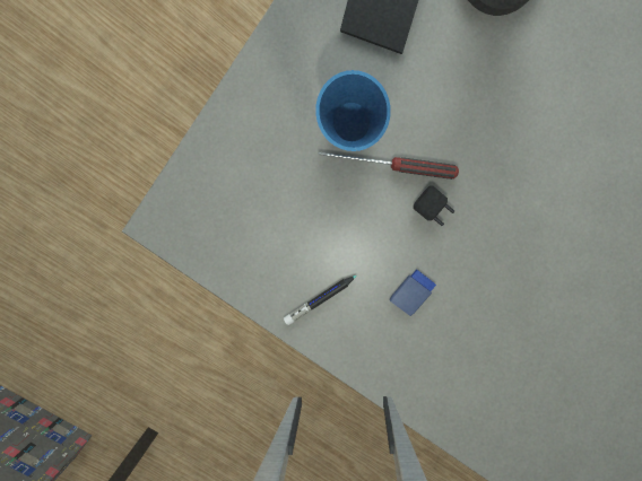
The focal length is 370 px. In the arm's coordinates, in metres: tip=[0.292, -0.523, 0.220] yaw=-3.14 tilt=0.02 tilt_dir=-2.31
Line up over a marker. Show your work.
Marker: pixel (318, 300)
Going straight down, the gripper lands at: (344, 245)
Offset right in the picture: about -0.031 m
Offset up in the picture: about -0.067 m
Picture right, in the arm's axes = (cos(yaw), sin(yaw)) = (cos(-3.14), sin(-3.14)) = (-1.000, -0.002)
Picture up, in the arm's axes = (-sin(yaw), cos(yaw)) = (0.002, -1.000)
Move = offset right * picture right + offset up * picture up = -0.031 * (-1.000, -0.002) + (-0.067) * (0.002, -1.000) = (0.031, 0.067) m
New position = tip + move = (0.292, -0.523) + (0.031, 0.067) = (0.323, -0.456) m
Distance to move = sqrt(0.031^2 + 0.067^2) = 0.074 m
Lined up before moving (within 0.02 m)? 0.074 >= 0.02, so no
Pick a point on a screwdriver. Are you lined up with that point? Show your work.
Screwdriver: pixel (410, 166)
Going straight down, the gripper lands at: (344, 245)
Offset right in the picture: about 0.074 m
Offset up in the picture: about 0.095 m
Picture right, in the arm's axes = (cos(yaw), sin(yaw)) = (cos(-3.14), sin(-3.14)) = (-1.000, -0.002)
Picture up, in the arm's axes = (-sin(yaw), cos(yaw)) = (0.002, -1.000)
Move = offset right * picture right + offset up * picture up = 0.074 * (-1.000, -0.002) + 0.095 * (0.002, -1.000) = (-0.074, -0.095) m
New position = tip + move = (0.292, -0.523) + (-0.074, -0.095) = (0.218, -0.618) m
Distance to move = sqrt((-0.074)^2 + (-0.095)^2) = 0.120 m
Lined up (within 0.02 m)? 0.120 >= 0.02, so no
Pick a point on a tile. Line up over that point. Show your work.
Tile: pixel (380, 22)
Going straight down, the gripper lands at: (344, 245)
Offset right in the picture: about 0.035 m
Offset up in the picture: about 0.237 m
Picture right, in the arm's axes = (cos(yaw), sin(yaw)) = (cos(-3.14), sin(-3.14)) = (-1.000, -0.002)
Picture up, in the arm's axes = (-sin(yaw), cos(yaw)) = (0.002, -1.000)
Move = offset right * picture right + offset up * picture up = 0.035 * (-1.000, -0.002) + 0.237 * (0.002, -1.000) = (-0.035, -0.237) m
New position = tip + move = (0.292, -0.523) + (-0.035, -0.237) = (0.257, -0.760) m
Distance to move = sqrt((-0.035)^2 + (-0.237)^2) = 0.240 m
Lined up before moving (within 0.02 m)? 0.240 >= 0.02, so no
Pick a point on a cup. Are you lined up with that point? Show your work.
Cup: pixel (353, 111)
Going straight down, the gripper lands at: (344, 245)
Offset right in the picture: about 0.009 m
Offset up in the picture: about 0.152 m
Picture right, in the arm's axes = (cos(yaw), sin(yaw)) = (cos(-3.14), sin(-3.14)) = (-1.000, -0.002)
Picture up, in the arm's axes = (-sin(yaw), cos(yaw)) = (0.002, -1.000)
Move = offset right * picture right + offset up * picture up = 0.009 * (-1.000, -0.002) + 0.152 * (0.002, -1.000) = (-0.009, -0.152) m
New position = tip + move = (0.292, -0.523) + (-0.009, -0.152) = (0.283, -0.675) m
Distance to move = sqrt((-0.009)^2 + (-0.152)^2) = 0.152 m
Lined up (within 0.02 m)? 0.152 >= 0.02, so no
